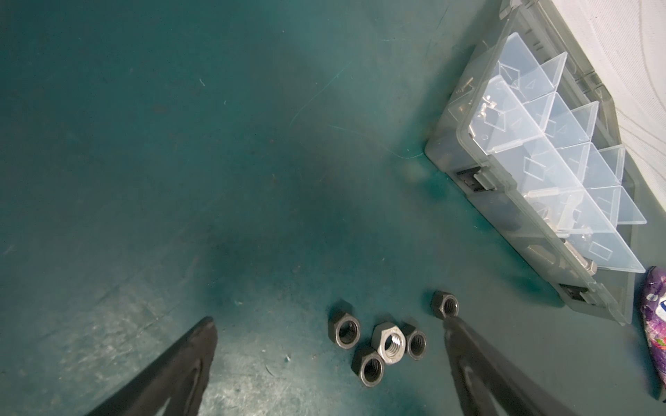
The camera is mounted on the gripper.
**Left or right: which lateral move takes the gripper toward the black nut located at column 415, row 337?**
right

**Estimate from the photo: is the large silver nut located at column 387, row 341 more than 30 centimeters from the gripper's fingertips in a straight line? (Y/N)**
N

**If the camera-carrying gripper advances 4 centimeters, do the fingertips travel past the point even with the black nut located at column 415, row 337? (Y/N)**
N

